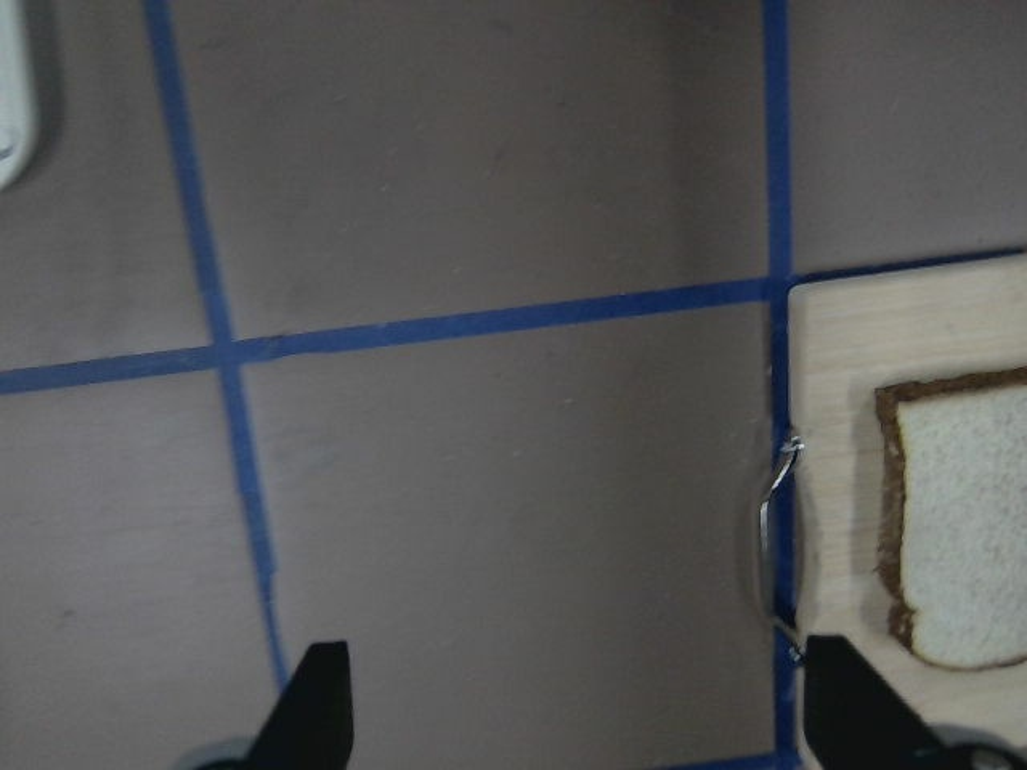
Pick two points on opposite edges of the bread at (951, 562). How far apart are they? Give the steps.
Real span ~ 13.3 cm
Endpoints: (951, 379), (951, 668)
Span in the image = 668 - 379 = 289 px
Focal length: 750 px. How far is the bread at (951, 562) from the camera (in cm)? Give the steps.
Distance from the camera = focal length * real span / span in the image = 750 * 13.3 / 289 = 34.5 cm
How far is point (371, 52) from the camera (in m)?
0.290
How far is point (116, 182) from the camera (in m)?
0.297
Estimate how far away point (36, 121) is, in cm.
28.9
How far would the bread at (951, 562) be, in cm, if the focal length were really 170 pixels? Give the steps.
Distance from the camera = focal length * real span / span in the image = 170 * 13.3 / 289 = 7.8 cm
